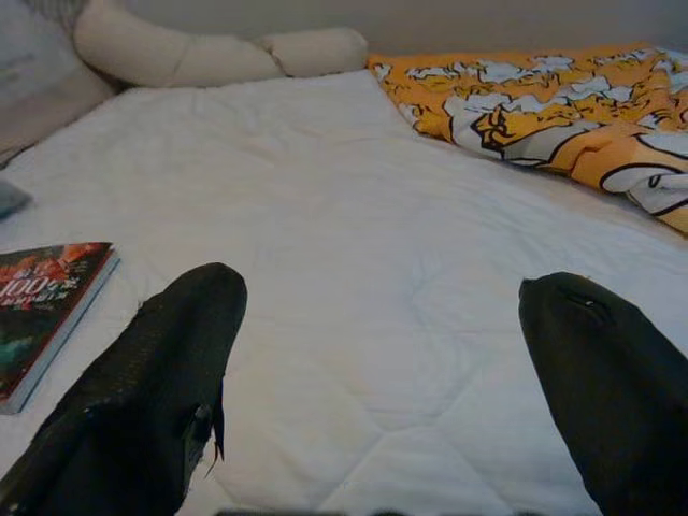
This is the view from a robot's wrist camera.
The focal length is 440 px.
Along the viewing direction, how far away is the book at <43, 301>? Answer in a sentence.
Along the camera's viewing axis, the book at <43, 301> is 426 mm out.
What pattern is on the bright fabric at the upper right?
white cartoon figures with black outlines
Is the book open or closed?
closed
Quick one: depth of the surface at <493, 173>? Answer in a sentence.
The estimated depth of the surface at <493, 173> from the camera is 653 mm.
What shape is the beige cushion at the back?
It is a long, rounded tube shape.
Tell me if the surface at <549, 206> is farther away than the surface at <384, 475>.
Yes.
